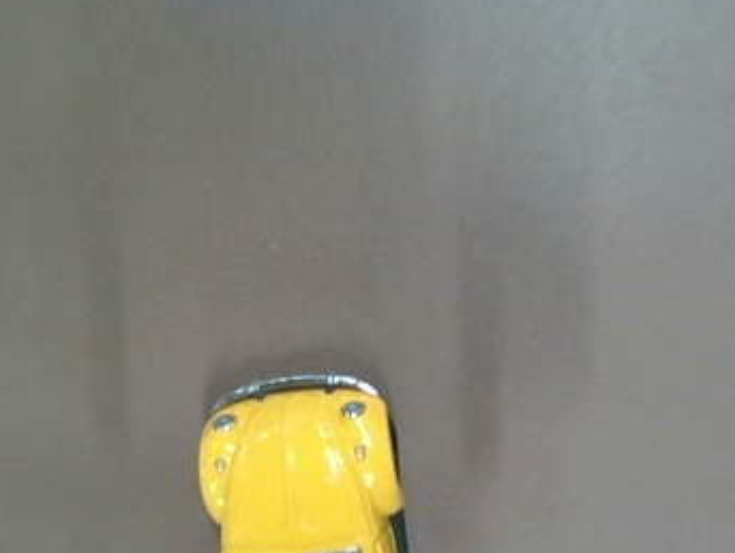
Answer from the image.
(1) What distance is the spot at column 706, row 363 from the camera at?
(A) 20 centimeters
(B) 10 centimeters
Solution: (A) 20 centimeters
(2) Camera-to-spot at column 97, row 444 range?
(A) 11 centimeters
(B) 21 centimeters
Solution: (B) 21 centimeters
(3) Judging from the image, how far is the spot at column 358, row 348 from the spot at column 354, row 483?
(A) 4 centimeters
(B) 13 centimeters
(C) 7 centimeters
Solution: (A) 4 centimeters
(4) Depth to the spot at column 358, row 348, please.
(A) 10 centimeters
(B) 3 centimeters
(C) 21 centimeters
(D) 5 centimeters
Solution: (C) 21 centimeters
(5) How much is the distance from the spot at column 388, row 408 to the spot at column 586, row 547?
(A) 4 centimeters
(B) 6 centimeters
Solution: (B) 6 centimeters
